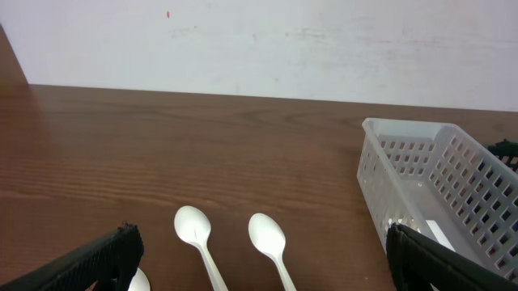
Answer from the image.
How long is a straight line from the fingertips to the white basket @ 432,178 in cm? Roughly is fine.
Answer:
38 centimeters.
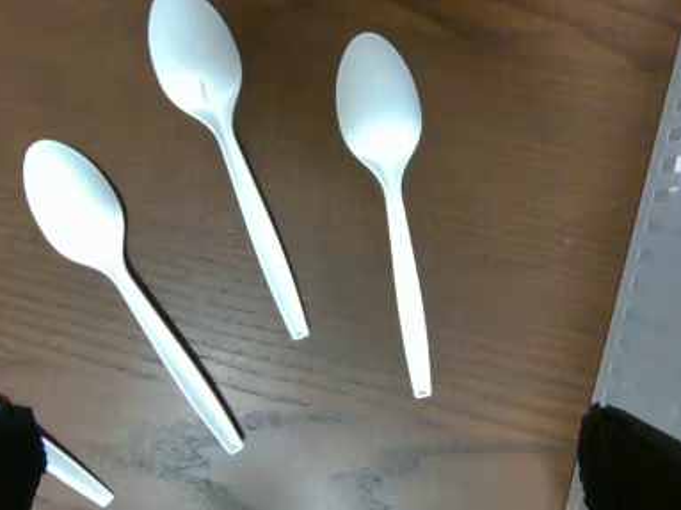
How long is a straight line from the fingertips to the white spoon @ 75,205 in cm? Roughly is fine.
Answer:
20 centimeters.
